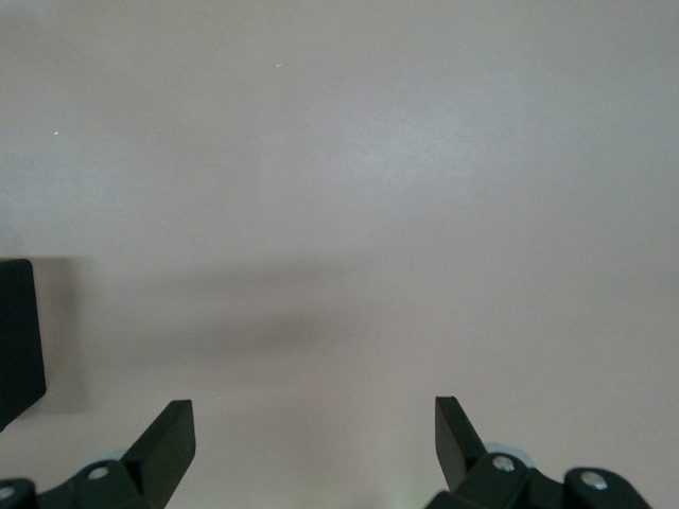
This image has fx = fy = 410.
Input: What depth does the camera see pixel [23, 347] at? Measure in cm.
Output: Roughly 60.7 centimeters.
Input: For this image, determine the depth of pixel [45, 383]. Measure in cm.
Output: Roughly 65.1 centimeters.
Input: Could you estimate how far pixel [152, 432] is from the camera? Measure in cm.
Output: Roughly 12.9 centimeters.
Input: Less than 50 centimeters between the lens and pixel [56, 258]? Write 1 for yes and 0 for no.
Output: 0
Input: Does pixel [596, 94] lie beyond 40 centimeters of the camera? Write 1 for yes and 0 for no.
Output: 1
